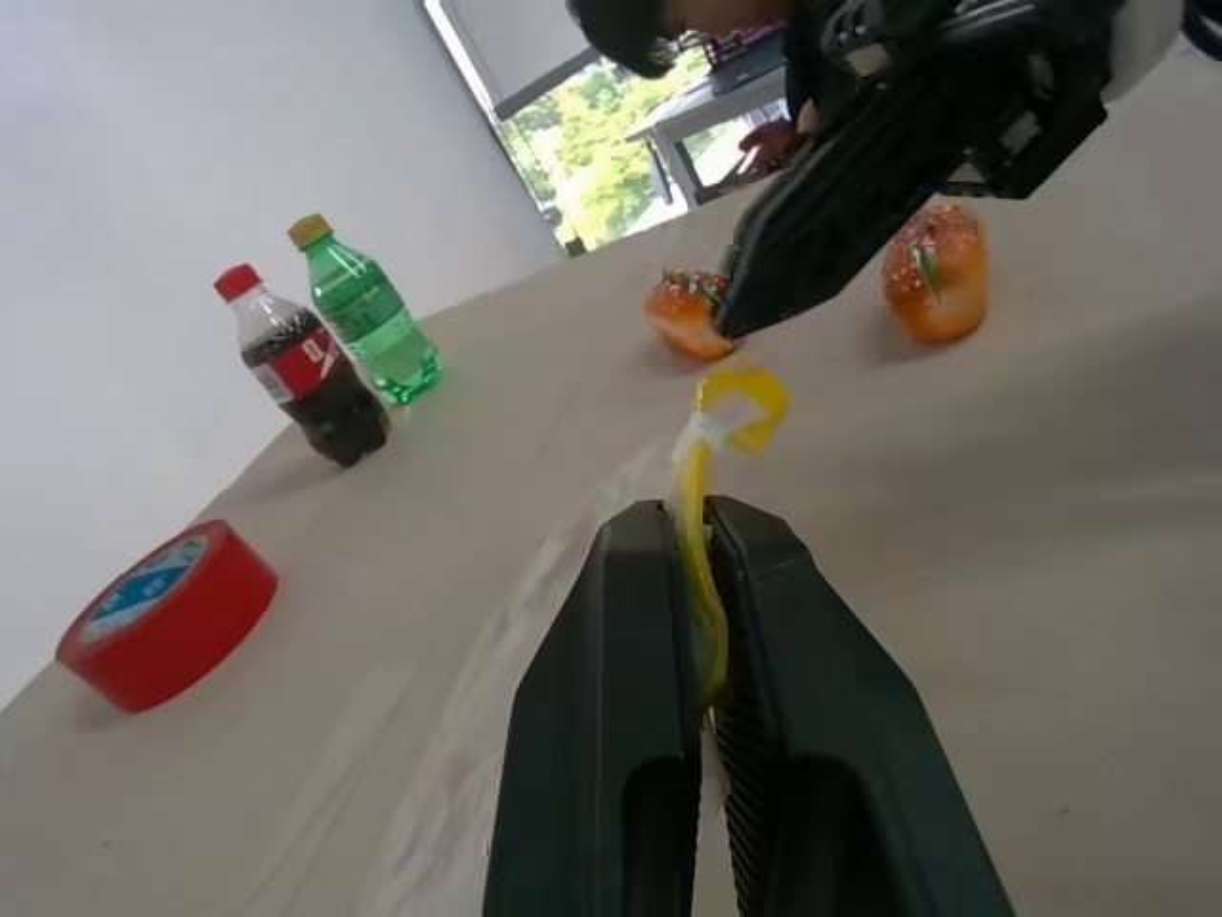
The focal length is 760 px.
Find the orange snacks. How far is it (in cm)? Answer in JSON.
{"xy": [936, 266], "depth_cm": 29.4}
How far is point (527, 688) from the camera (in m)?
0.067
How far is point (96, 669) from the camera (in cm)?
41.7
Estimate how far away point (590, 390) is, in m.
0.455
